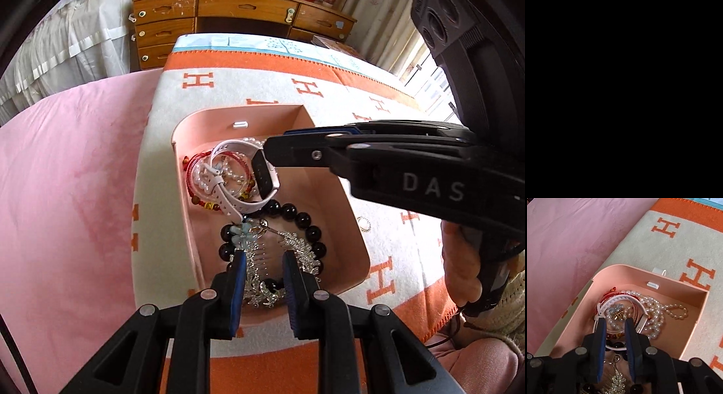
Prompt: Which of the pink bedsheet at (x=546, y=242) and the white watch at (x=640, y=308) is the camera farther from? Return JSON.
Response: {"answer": "pink bedsheet"}

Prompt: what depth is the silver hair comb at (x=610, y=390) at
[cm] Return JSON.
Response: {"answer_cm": 14.3}

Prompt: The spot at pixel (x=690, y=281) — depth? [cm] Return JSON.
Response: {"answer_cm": 19.3}

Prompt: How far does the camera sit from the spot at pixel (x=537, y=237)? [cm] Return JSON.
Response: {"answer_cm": 65.7}

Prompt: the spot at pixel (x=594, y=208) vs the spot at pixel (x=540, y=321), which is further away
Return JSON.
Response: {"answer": "spot at pixel (x=594, y=208)"}

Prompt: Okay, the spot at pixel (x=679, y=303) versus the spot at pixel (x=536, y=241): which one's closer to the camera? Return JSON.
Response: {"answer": "spot at pixel (x=679, y=303)"}

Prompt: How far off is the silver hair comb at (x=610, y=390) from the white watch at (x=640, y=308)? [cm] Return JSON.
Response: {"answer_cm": 10.3}

